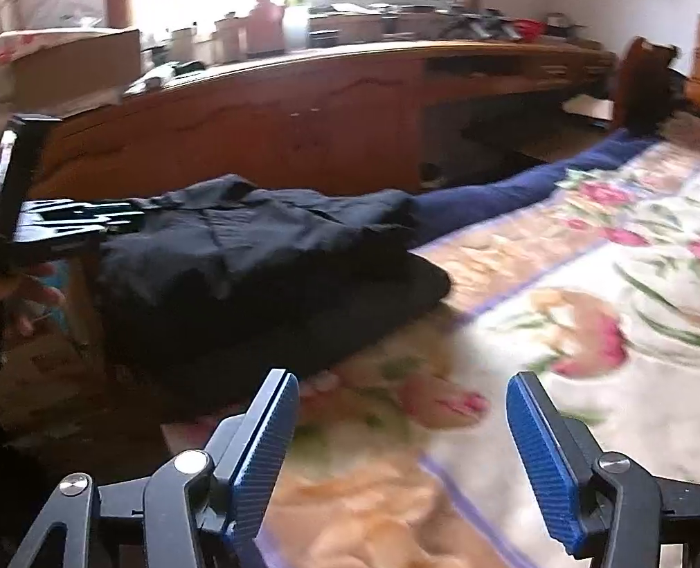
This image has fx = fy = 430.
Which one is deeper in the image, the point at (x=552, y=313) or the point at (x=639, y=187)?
point at (x=639, y=187)

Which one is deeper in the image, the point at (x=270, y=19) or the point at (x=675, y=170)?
point at (x=270, y=19)

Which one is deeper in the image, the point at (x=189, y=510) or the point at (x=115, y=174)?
point at (x=115, y=174)

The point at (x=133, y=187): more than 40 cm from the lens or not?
yes

